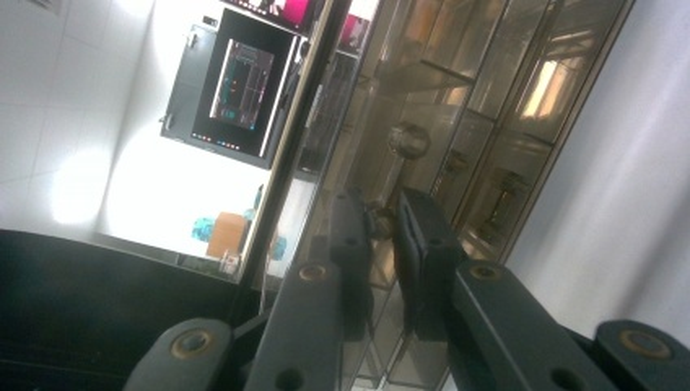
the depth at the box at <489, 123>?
0.15 m
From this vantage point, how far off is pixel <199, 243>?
4.08 m
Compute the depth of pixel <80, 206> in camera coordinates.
3.50 m
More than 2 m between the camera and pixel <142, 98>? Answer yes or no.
Yes
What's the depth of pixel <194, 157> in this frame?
3.97 m
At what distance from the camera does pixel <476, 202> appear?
0.17 m
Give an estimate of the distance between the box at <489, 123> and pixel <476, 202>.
0.04 m
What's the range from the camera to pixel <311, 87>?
1.31 m
